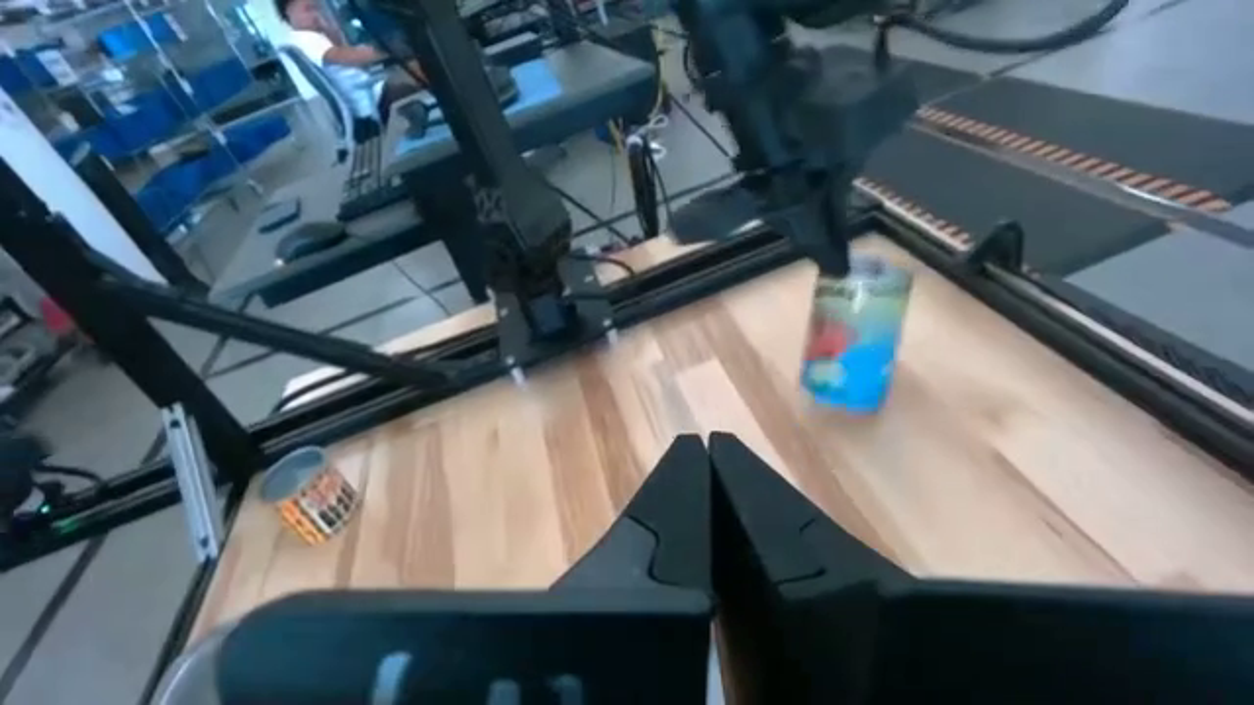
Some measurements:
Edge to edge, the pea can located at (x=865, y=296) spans 6.2 cm.
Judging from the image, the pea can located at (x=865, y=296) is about 11.0 cm long.
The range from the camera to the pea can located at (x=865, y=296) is 43.5 cm.
